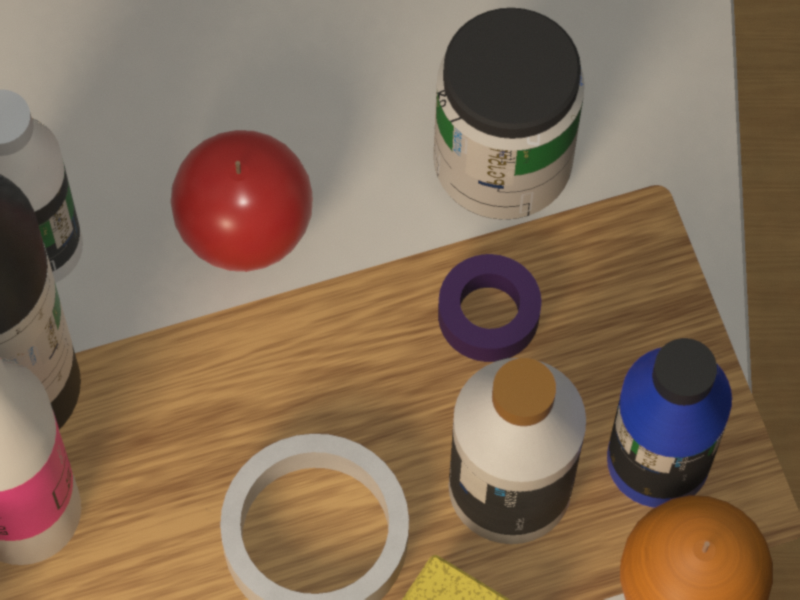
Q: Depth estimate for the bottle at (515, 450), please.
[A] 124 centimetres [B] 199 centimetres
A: A
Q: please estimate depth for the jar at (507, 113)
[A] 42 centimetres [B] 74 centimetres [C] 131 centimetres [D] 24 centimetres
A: C
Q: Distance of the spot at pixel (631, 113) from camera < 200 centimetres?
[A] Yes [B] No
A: A
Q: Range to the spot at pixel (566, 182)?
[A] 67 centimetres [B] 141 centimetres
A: B
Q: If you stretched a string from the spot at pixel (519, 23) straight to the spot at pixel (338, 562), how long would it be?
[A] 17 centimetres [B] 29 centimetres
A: B
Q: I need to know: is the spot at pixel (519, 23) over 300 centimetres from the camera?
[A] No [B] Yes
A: A
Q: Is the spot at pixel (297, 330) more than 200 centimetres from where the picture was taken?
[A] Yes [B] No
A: B
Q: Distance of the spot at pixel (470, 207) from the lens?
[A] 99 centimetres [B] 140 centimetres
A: B
